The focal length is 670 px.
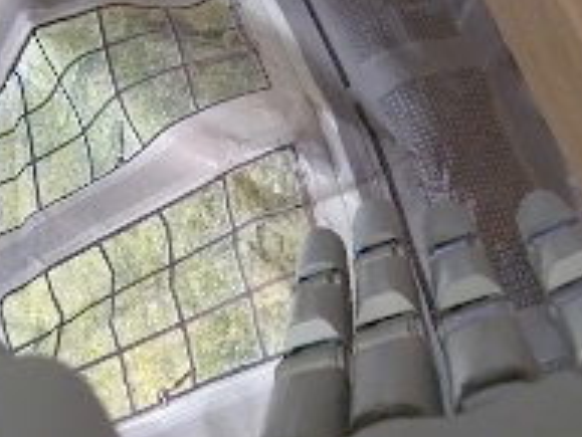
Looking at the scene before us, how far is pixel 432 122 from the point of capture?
576mm

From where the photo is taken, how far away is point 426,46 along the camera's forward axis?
2.034ft

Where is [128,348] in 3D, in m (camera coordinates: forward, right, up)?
(0.593, -0.147, -0.108)

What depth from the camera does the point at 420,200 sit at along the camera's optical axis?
55.2cm

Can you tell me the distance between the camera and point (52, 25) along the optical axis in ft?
2.277

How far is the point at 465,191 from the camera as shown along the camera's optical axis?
551 mm

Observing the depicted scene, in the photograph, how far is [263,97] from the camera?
0.613 m

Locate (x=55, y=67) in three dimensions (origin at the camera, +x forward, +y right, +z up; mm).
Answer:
(686, -239, 138)

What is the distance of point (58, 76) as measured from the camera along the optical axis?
0.686 metres

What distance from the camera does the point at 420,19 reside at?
0.639 m

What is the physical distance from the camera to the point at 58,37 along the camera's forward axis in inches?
27.02
